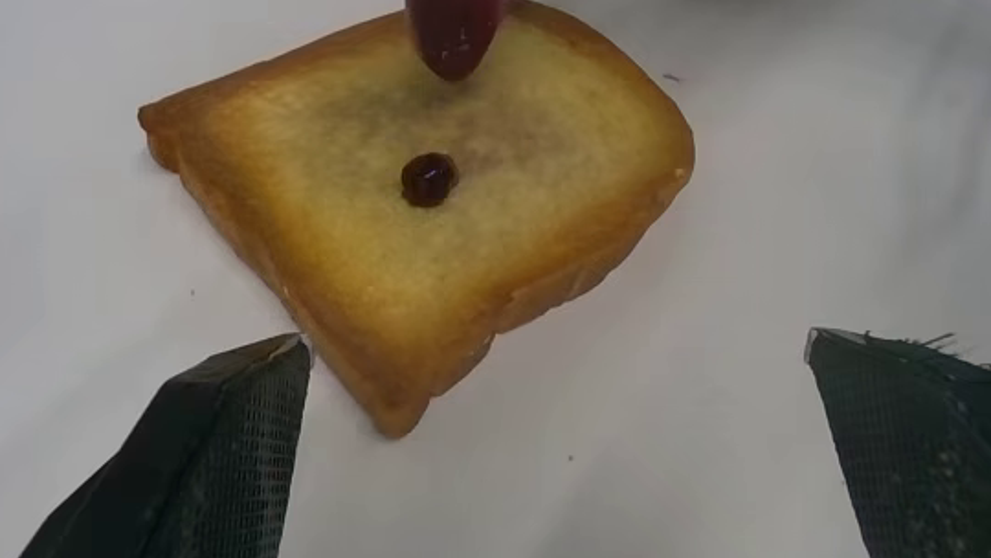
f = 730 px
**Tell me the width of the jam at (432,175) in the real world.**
1.5 centimeters, roughly.

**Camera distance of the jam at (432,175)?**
About 18.6 centimeters from the camera.

